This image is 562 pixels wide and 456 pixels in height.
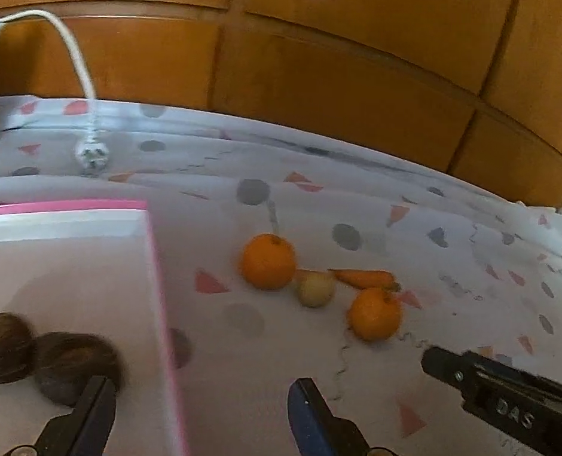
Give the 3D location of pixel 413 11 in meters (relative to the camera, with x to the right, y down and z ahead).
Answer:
(0.189, -0.288, 0.403)

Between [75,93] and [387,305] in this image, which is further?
[75,93]

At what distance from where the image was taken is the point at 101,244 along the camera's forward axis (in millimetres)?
238

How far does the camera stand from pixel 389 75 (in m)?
0.457

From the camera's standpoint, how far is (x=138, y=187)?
0.280m

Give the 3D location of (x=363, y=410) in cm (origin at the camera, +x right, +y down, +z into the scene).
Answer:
(5.5, 10.8, 20.4)

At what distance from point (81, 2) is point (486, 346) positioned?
1.849 ft

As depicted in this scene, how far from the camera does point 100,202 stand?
236mm

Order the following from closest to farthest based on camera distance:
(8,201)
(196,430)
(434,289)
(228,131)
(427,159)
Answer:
(196,430) → (8,201) → (434,289) → (228,131) → (427,159)

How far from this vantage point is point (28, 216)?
0.213m

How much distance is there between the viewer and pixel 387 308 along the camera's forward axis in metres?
0.245

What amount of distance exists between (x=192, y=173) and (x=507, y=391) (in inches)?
12.70

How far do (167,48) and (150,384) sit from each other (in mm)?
378

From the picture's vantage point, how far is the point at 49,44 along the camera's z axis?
0.342m

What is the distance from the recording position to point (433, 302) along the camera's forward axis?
12.63 inches

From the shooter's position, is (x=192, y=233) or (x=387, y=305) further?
(x=192, y=233)

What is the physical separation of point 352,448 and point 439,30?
0.521m

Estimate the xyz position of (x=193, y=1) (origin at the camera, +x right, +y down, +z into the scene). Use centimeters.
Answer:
(-8.3, -26.8, 36.1)

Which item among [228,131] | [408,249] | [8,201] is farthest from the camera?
[228,131]

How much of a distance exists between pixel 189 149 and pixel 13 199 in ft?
0.650

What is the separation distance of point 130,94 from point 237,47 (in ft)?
0.469

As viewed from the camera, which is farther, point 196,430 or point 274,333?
point 274,333

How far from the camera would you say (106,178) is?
30.2 cm
